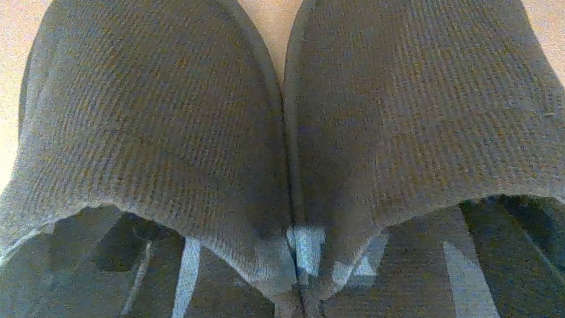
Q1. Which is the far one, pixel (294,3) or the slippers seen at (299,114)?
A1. Pixel (294,3).

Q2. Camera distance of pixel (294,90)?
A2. 146 mm.

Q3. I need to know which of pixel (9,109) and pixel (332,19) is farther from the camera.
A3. Pixel (9,109).

